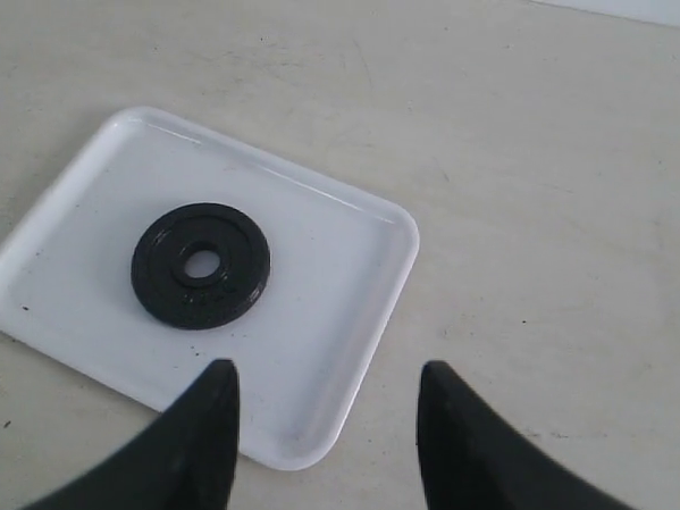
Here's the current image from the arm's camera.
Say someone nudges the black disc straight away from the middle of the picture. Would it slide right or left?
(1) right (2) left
(2) left

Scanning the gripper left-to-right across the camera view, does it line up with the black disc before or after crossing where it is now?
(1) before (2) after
(1) before

